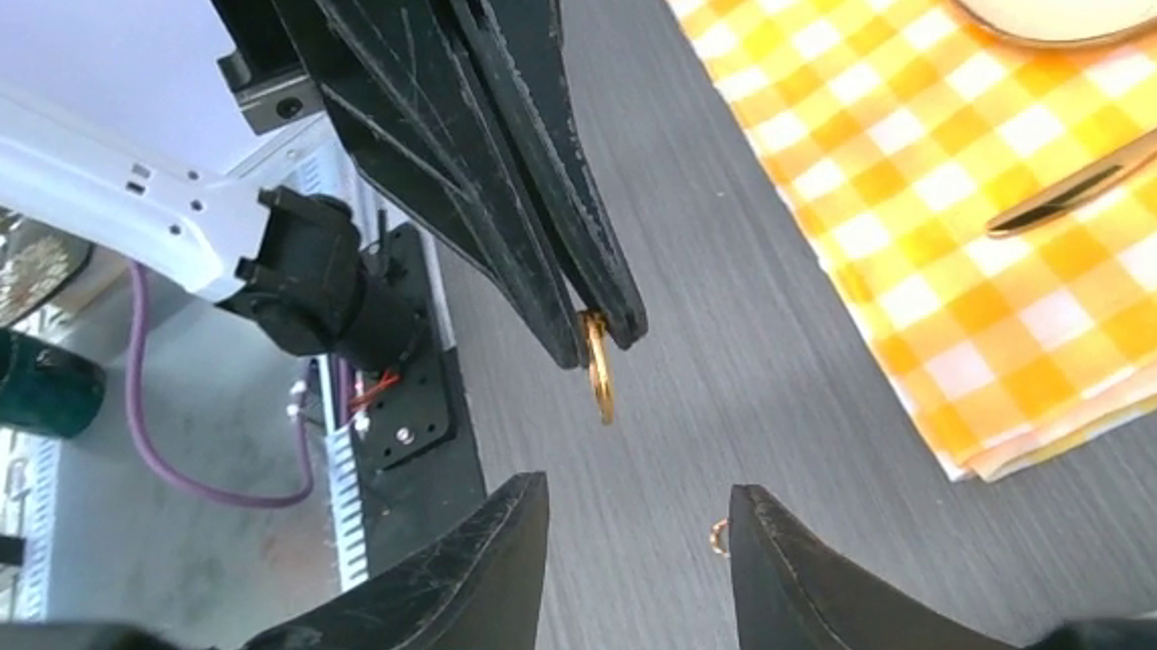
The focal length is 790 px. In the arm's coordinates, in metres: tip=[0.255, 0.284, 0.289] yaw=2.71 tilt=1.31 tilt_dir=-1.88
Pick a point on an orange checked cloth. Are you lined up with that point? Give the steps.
Orange checked cloth: pixel (899, 126)
Going straight down, the gripper lands at: (880, 645)
Gap right in the picture: about 0.044 m
Gap up in the picture: about 0.288 m
Picture right, in the arm's axes = (cos(yaw), sin(yaw)) = (cos(2.71), sin(2.71)) = (-0.908, 0.418)
Picture up, in the arm's axes = (-sin(yaw), cos(yaw)) = (-0.418, -0.908)
Move = gap right * picture right + gap up * picture up = 0.044 * (-0.908, 0.418) + 0.288 * (-0.418, -0.908) = (-0.160, -0.243) m
New position = tip + move = (0.255, 0.284) + (-0.160, -0.243) = (0.095, 0.041) m
Distance to move = sqrt((-0.160)^2 + (-0.243)^2) = 0.291 m
Lined up (within 0.02 m)? 0.291 >= 0.02, so no
